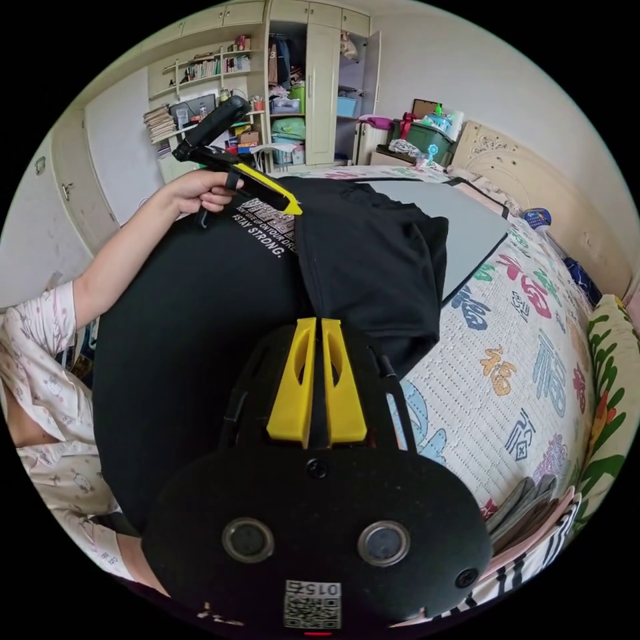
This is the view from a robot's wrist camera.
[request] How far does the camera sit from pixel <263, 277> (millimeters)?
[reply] 330mm
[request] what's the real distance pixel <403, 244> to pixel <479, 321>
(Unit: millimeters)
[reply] 235mm
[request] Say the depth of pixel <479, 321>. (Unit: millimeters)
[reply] 299mm
